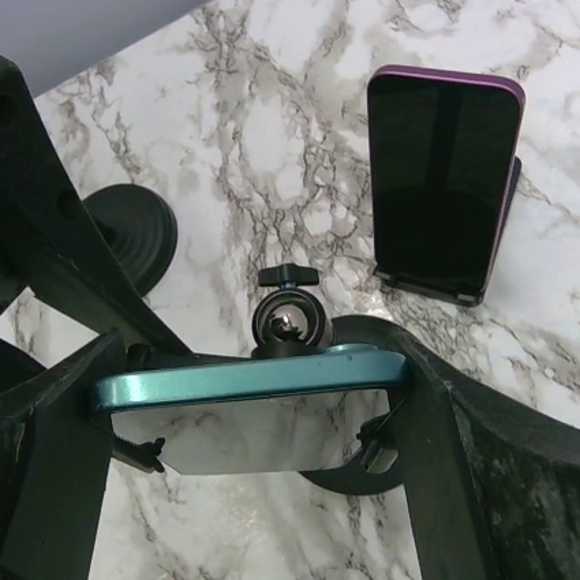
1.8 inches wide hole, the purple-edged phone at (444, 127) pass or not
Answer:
no
